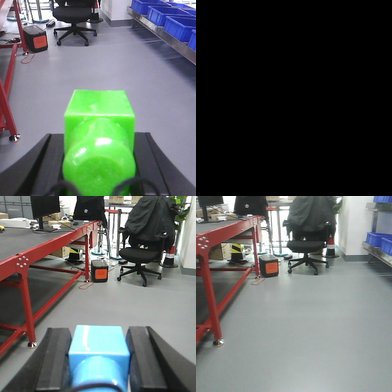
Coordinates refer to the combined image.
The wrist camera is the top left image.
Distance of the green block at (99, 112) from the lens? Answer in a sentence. The range from the camera to the green block at (99, 112) is 0.3 feet.
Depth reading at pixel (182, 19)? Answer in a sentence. The distance between the lens and pixel (182, 19) is 7.2 feet.
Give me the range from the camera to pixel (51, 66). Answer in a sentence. Pixel (51, 66) sits 7.5 feet from the camera.
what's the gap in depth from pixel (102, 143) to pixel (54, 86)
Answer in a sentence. The depth of pixel (54, 86) exceeds that of pixel (102, 143) by 6.2 feet.
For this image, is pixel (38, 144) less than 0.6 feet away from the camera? yep
